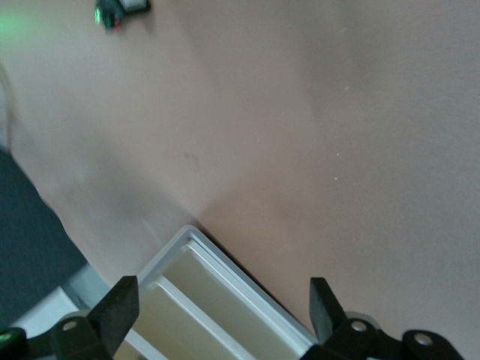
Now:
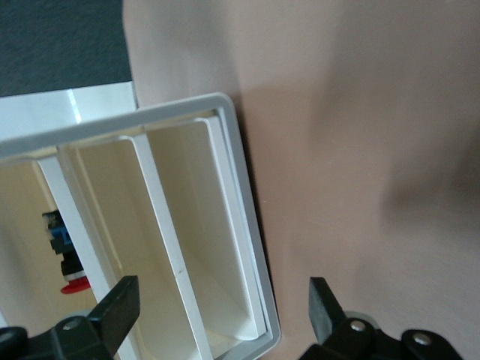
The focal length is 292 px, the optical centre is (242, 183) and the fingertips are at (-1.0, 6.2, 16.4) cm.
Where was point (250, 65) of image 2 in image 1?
[193, 201]
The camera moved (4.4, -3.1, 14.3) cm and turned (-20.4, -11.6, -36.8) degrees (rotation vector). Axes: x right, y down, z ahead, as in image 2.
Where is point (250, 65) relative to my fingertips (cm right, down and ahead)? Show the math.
Same point in image 1: (193, 201)
Lens distortion: small
Corrected for the turn = (193, 201) rotated by (20.4, 11.6, 36.8) degrees = (281, 86)
Shift in x = 281 - 250 = 31 px
Pixels from centre = 281 - 242 = 39 px
Depth = (focal length * move right - pixels from centre * move ahead) / shift = (292 * 4.4 - 39 * 14.3) / 31 = (1284.8 - 557.7) / 31 = 727.1 / 31 = 23.5 cm
Right of the camera = (x - centre x) * depth / focal length = (250 - 242) * 23.5 / 292 = 0.6 cm
Down from the camera = (y - centre y) * depth / focal length = (65 - 183) * 23.5 / 292 = -9.5 cm
Offset = (right, down, depth) - fingertips = (0.6, -9.5, 23.5) - (-1.0, 6.2, 16.4) = (1.6, -15.7, 7.1) cm
Between the fingers? no
